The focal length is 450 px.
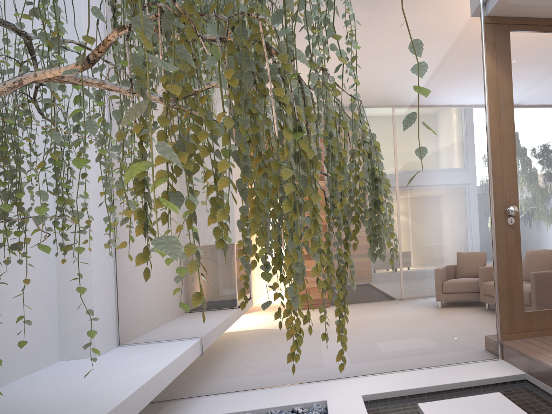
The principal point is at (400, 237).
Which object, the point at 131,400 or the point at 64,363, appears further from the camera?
the point at 64,363

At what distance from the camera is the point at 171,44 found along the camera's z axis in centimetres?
77

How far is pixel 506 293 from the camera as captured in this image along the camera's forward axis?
3.42m

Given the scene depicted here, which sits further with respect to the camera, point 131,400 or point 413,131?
point 413,131

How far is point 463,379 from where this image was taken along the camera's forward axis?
2986 millimetres

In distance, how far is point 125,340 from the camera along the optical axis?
9.53ft

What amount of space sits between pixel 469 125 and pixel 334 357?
6.35ft

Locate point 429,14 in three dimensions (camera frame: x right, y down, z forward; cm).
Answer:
(16, -165, 336)

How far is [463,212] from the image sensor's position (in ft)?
11.1

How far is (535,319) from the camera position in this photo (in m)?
3.46

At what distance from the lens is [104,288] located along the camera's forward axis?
108 inches

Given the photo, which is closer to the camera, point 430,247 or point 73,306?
point 73,306

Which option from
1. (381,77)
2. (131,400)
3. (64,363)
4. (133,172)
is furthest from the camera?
(381,77)

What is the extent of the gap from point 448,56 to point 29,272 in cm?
290

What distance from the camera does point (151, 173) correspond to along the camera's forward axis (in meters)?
2.96

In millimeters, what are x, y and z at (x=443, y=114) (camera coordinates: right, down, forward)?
(281, -916, 3360)

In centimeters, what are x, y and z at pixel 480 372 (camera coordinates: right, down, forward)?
(54, 93, 310)

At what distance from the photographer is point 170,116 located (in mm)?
698

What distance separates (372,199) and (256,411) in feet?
6.61

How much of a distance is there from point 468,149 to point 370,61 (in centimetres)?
96

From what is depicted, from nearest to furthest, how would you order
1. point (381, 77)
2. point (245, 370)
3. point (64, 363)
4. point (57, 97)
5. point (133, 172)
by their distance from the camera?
1. point (133, 172)
2. point (57, 97)
3. point (64, 363)
4. point (245, 370)
5. point (381, 77)

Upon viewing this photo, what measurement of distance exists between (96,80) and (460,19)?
115 inches

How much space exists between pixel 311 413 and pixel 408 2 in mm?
2870
